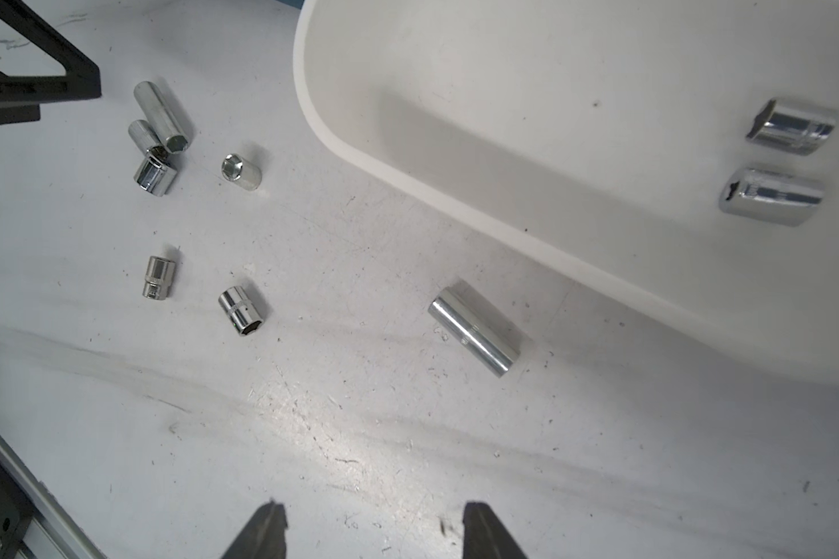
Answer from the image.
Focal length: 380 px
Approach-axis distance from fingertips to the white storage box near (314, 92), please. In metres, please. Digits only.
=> 0.128
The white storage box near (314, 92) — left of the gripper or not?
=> Yes
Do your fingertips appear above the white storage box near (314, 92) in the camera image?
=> No
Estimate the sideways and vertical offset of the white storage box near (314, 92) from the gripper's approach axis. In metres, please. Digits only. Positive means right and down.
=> -0.029, -0.091
